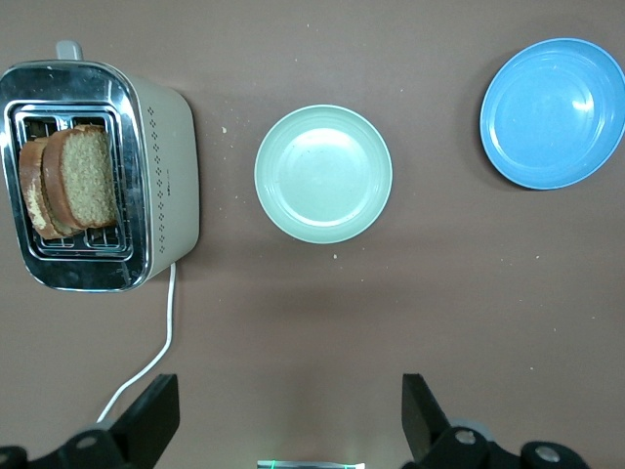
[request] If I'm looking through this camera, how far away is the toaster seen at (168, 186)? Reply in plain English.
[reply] I'd say 0.447 m.
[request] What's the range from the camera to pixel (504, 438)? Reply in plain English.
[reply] That's 0.657 m.
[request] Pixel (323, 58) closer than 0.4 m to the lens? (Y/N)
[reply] N
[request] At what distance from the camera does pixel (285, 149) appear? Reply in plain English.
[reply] 0.556 m.
